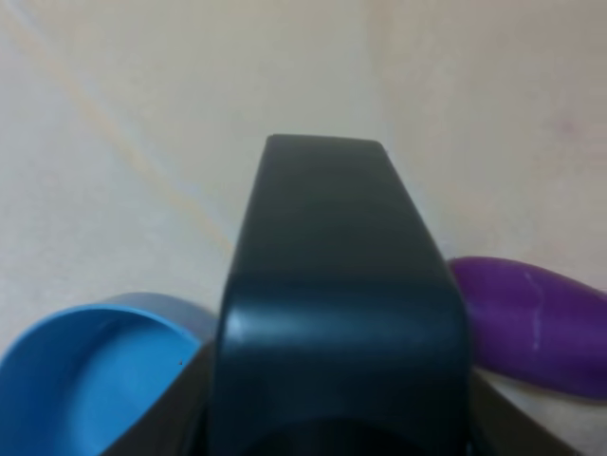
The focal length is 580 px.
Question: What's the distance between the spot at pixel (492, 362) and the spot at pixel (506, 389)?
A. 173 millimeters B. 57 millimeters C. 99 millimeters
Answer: B.

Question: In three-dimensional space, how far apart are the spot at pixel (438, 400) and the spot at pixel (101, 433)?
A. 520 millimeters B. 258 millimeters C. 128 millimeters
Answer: B.

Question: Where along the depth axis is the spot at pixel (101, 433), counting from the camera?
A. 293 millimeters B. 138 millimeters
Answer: A.

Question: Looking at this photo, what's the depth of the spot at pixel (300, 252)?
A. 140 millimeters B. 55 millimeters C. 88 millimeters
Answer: C.

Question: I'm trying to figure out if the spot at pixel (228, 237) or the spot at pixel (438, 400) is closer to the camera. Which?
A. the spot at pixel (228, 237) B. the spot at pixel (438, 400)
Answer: B.

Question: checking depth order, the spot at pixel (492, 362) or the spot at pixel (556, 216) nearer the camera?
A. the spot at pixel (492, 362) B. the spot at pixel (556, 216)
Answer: A.

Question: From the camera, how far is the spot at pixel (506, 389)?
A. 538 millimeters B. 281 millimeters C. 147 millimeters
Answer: B.

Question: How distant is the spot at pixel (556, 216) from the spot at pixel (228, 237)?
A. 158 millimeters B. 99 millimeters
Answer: A.

